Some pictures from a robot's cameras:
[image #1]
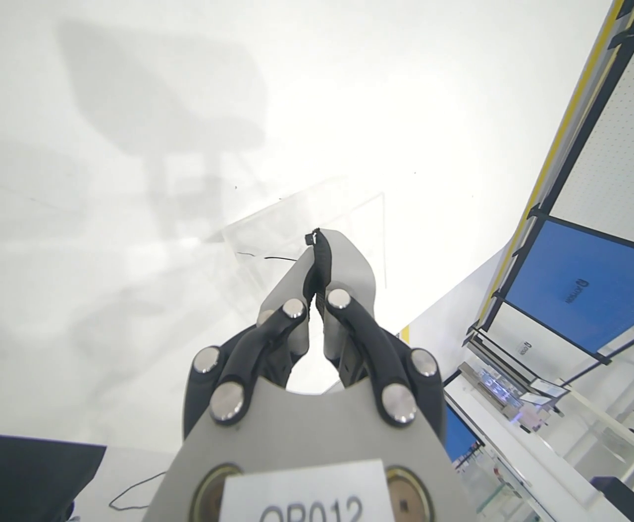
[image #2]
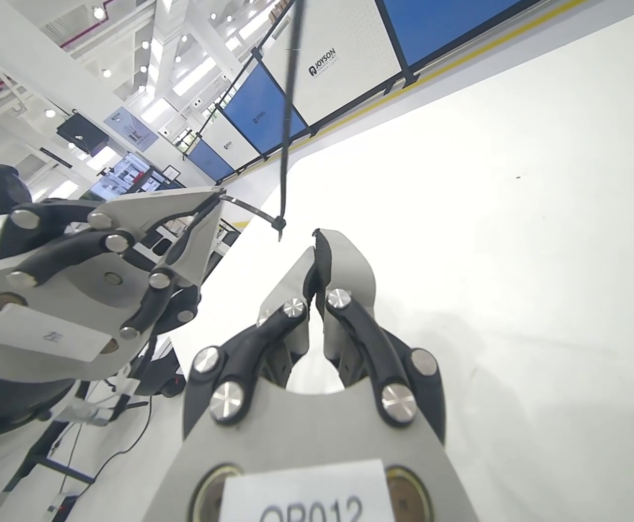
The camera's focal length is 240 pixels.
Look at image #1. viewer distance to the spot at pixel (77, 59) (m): 0.08
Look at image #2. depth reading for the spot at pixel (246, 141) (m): 3.63
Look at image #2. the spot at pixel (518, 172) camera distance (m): 0.21
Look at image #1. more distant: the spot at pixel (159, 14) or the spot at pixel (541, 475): spot at pixel (541, 475)
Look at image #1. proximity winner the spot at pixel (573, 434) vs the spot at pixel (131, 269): spot at pixel (131, 269)
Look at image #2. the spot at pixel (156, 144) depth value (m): 4.25
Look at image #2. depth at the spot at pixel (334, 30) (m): 1.99
